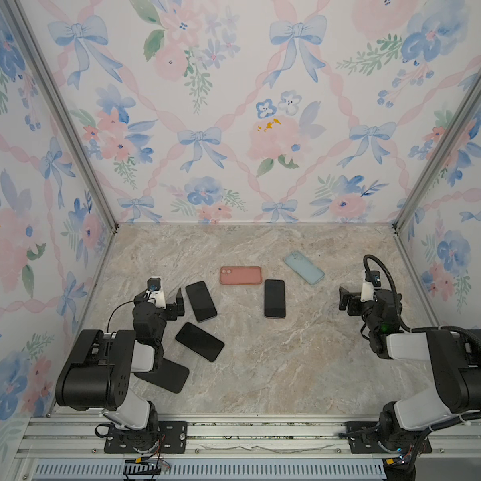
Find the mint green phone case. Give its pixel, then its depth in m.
(312, 273), 1.090 m
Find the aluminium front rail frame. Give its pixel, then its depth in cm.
(288, 442), 76.1 cm
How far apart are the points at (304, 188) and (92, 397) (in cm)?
95.2
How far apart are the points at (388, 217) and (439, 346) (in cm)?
86.9
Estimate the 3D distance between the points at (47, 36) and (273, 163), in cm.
71.4
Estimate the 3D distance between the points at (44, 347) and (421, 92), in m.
1.295
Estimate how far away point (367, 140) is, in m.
0.991
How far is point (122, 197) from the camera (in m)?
1.165
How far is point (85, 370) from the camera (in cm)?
47.1
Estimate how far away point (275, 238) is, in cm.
119.8
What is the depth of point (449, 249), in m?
0.982
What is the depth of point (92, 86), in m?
0.856
